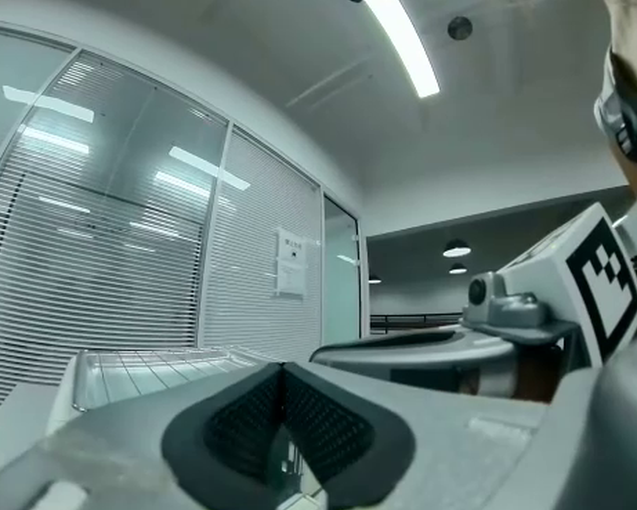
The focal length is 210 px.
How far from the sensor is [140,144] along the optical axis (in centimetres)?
71.0

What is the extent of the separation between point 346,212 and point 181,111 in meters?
1.929

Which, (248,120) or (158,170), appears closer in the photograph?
(158,170)

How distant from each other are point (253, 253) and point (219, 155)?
652mm

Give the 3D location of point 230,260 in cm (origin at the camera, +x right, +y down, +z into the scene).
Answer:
(-48.3, 3.1, 107.3)

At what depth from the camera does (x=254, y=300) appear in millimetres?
1175

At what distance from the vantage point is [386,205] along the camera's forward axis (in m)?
2.684

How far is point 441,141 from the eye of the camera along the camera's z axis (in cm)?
247.4

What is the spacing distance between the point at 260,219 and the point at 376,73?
83.36 inches

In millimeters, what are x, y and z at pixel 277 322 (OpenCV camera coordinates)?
(-259, 443, 1295)

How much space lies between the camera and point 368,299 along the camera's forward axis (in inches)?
102.13

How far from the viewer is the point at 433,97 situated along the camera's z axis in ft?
6.899

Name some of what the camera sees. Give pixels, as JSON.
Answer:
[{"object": "rack", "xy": [154, 368]}]

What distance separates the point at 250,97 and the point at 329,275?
5.596 ft

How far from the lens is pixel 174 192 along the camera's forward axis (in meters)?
0.857

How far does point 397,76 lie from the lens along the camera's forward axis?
1904 mm

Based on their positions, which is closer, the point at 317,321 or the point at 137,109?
the point at 137,109

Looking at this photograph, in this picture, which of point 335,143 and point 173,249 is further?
point 335,143
